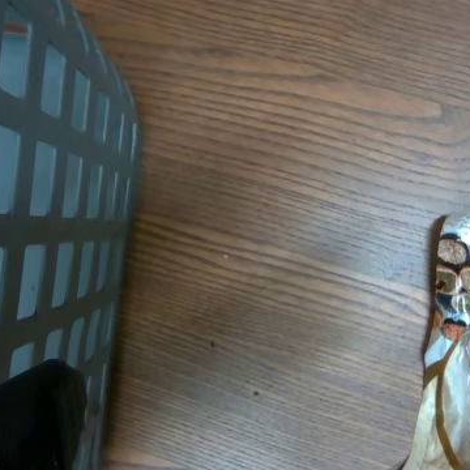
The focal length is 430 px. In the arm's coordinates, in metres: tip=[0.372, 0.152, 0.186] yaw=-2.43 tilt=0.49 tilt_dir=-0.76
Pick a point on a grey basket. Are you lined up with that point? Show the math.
Grey basket: pixel (0, 131)
Going straight down, the gripper lands at: (293, 294)
Offset right in the picture ≈ -0.089 m
Offset up in the picture ≈ 0.068 m
Picture right, in the arm's axes = (cos(yaw), sin(yaw)) = (cos(-2.43), sin(-2.43)) = (-0.757, -0.653)
Picture up, in the arm's axes = (-sin(yaw), cos(yaw)) = (0.653, -0.757)
Move = offset right * picture right + offset up * picture up = -0.089 * (-0.757, -0.653) + 0.068 * (0.653, -0.757) = (0.112, 0.007) m
New position = tip + move = (0.372, 0.152) + (0.112, 0.007) = (0.484, 0.159) m
Length of the move = sqrt(0.112^2 + 0.007^2) = 0.112 m
Lined up (within 0.02 m)? 0.112 >= 0.02, so no
